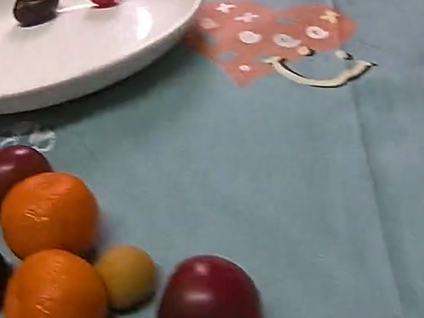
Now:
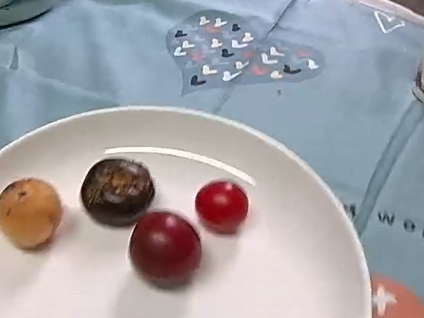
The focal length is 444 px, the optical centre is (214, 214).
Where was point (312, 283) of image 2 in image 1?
[168, 2]
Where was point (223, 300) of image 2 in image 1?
[113, 26]
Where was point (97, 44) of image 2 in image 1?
out of view
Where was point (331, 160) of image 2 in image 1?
out of view
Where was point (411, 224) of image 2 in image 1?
out of view
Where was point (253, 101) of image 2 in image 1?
out of view
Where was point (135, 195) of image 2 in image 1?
out of view
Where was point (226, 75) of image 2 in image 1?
out of view
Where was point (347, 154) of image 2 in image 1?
out of view
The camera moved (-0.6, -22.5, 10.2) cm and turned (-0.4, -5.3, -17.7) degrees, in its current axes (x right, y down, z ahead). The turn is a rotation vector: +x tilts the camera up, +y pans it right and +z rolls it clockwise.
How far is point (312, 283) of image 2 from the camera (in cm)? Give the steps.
Match in image 1: (168, 2)
Lens distortion: too large to triangulate
Estimated depth: about 25.0 cm
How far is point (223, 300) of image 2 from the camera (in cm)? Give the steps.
Match in image 1: (113, 26)
Lens distortion: too large to triangulate
Estimated depth: about 24.9 cm
